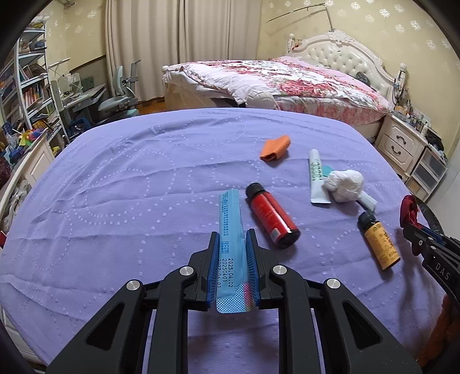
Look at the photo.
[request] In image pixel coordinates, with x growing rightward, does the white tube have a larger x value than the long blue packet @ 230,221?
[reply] yes
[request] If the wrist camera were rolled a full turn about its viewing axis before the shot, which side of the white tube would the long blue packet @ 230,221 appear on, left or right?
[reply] left
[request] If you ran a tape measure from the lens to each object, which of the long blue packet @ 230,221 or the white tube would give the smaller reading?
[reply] the long blue packet
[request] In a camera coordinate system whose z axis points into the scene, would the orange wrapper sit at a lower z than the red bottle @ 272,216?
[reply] no
